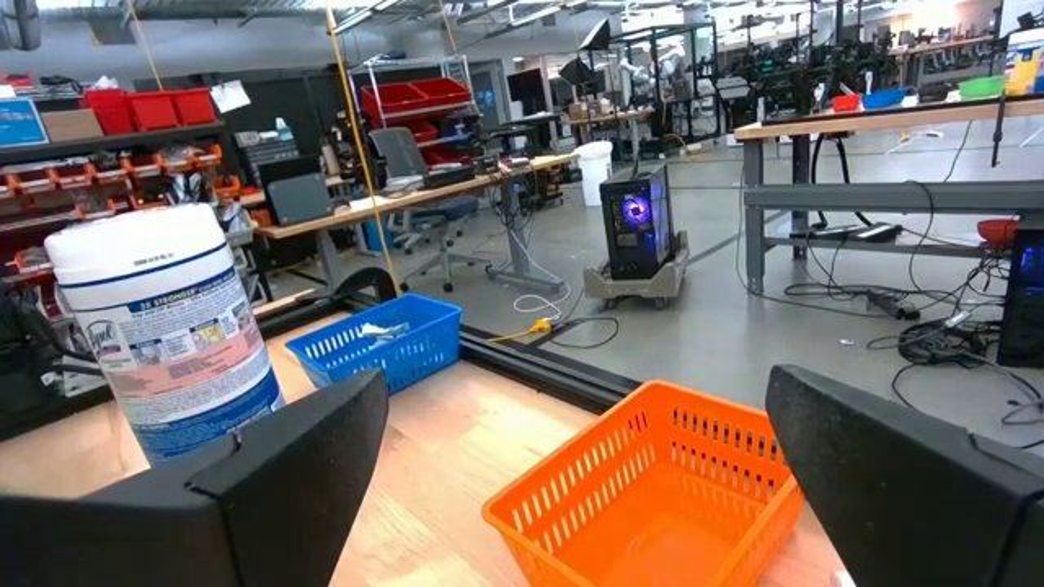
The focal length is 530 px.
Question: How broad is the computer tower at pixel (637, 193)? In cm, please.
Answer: It measures about 32.0 cm.

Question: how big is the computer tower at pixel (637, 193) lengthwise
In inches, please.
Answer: I'd say 20.0 in.

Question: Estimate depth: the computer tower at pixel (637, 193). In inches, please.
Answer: 93.4 in from the camera.

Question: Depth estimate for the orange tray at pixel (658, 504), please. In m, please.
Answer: About 0.320 m from the camera.

